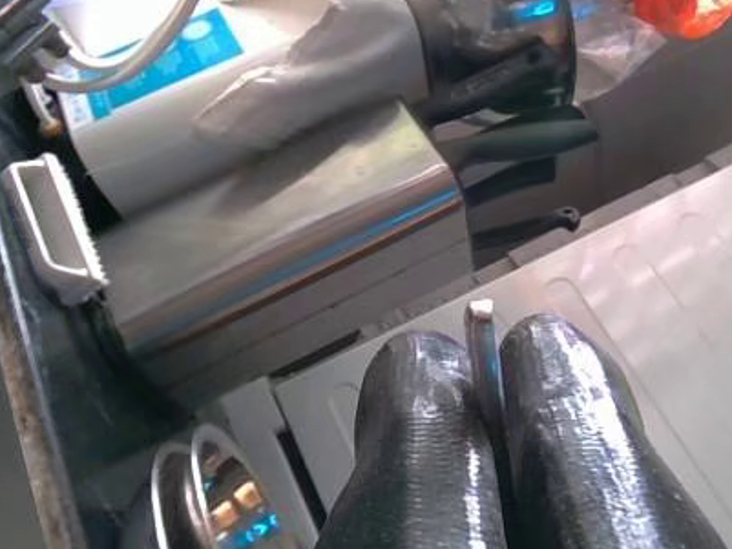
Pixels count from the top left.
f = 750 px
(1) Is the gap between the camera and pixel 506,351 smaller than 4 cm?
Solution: no
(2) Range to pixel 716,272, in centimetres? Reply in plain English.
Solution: From the lens, pixel 716,272 is about 73.9 cm away.
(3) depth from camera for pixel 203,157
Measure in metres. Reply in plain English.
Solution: The depth of pixel 203,157 is 0.473 m.
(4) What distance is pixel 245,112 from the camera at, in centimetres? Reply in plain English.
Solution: The camera sees pixel 245,112 at a depth of 46.1 cm.
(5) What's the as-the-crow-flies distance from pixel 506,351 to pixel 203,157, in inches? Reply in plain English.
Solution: distance from pixel 506,351 to pixel 203,157 is roughly 16.3 in
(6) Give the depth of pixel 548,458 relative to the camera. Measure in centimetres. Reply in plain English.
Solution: The camera is separated from pixel 548,458 by 6.5 cm.
